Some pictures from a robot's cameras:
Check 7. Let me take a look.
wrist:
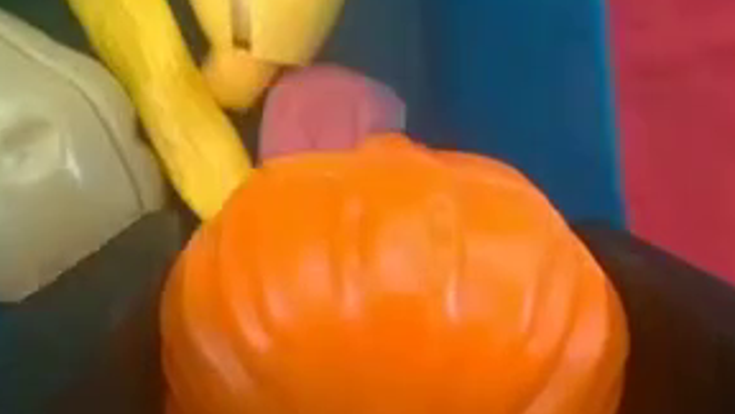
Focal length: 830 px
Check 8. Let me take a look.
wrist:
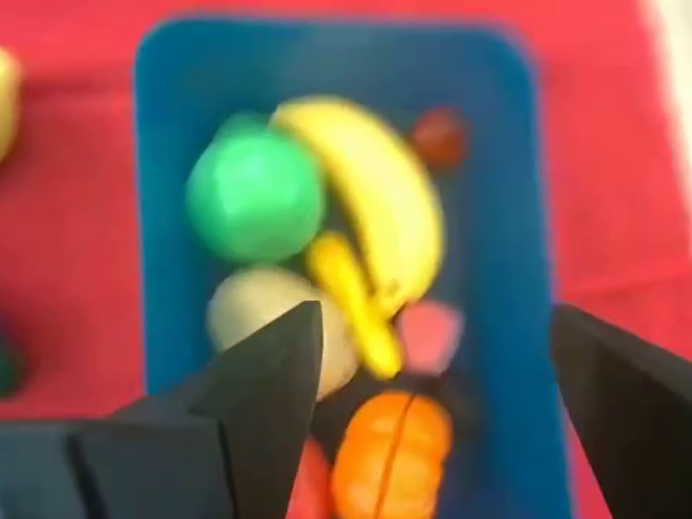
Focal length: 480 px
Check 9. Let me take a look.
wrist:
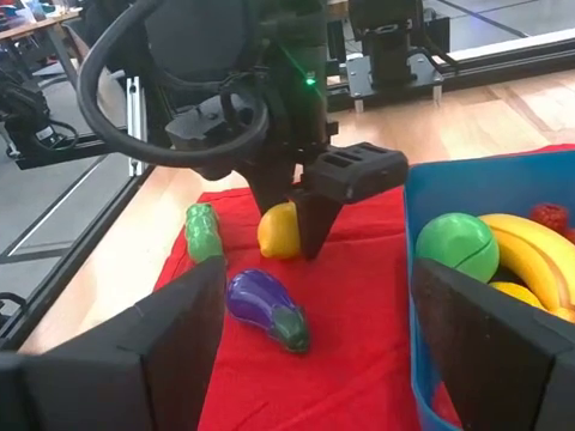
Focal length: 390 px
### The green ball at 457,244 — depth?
Roughly 228 mm from the viewpoint.

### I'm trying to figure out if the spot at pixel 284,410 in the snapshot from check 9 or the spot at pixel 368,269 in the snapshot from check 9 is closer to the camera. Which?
The spot at pixel 284,410 in the snapshot from check 9, it seems.

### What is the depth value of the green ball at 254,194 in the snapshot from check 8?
Estimated at 160 mm.

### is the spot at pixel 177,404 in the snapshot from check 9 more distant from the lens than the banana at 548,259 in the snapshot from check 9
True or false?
false

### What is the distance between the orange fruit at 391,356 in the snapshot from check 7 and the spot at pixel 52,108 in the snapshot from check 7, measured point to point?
roughly 77 mm

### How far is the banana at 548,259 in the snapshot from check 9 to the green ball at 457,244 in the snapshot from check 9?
Just about 51 mm.

